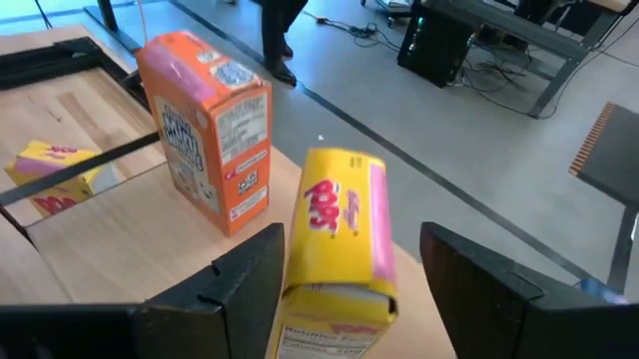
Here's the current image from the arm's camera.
Prompt: Which direction and how far sideways to align the fingertips with the yellow box at (337, 305)? Reply in plain English.
Response: Just about 0.007 meters left.

Prompt: Which direction and how far sideways to align the fingertips with the orange box at (207, 95)? Reply in plain English.
Response: Just about 0.072 meters left.

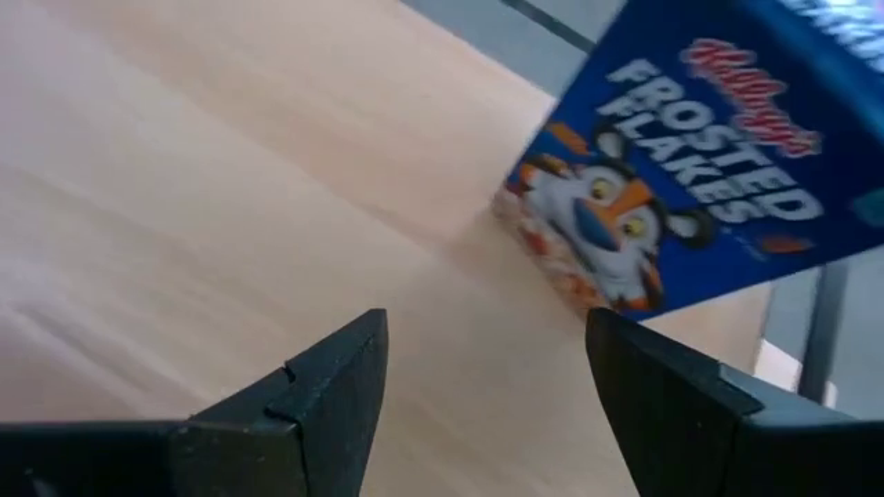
Prompt: Which direction and how far sideways to align the fingertips with the blue cereal box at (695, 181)? Reply in plain English.
Response: Just about 0.050 meters right.

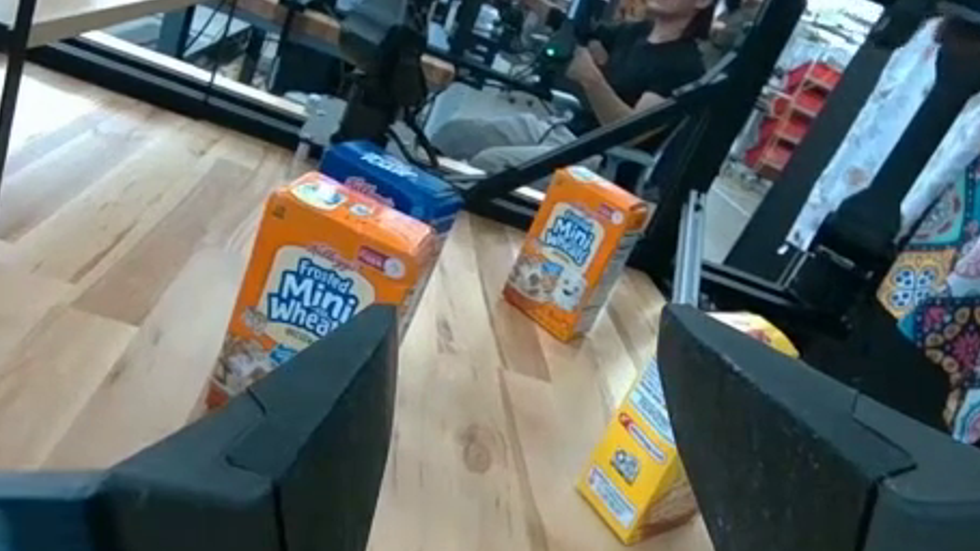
Prompt: Which direction and how far sideways to align the fingertips with the yellow cereal box at (634, 487)? Reply in plain English.
Response: Just about 0.075 meters right.

